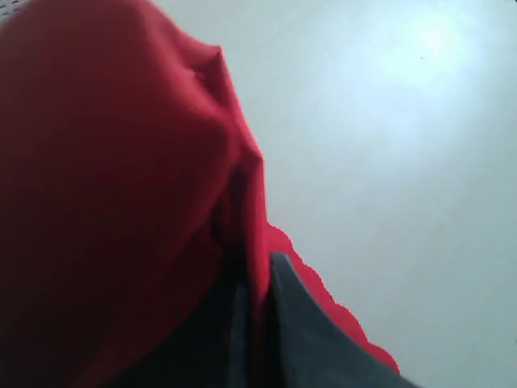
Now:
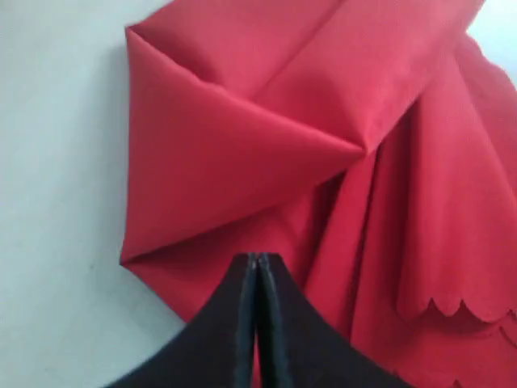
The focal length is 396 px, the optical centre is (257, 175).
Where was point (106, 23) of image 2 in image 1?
out of view
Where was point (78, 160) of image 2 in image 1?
out of view
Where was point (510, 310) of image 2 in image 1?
out of view
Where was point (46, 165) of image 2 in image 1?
out of view
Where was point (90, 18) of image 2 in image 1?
out of view
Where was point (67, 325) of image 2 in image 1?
out of view
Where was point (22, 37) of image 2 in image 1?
out of view
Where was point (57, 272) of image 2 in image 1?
out of view
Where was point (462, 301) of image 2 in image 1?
out of view
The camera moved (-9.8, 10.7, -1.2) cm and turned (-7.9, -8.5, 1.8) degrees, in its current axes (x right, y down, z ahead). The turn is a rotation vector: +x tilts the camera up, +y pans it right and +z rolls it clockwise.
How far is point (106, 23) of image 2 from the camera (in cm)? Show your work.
Match in image 1: out of view, so can't triangulate
Estimated depth ≈ 28.7 cm
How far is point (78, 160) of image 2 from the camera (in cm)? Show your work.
Match in image 1: out of view, so can't triangulate
Estimated depth ≈ 26.6 cm
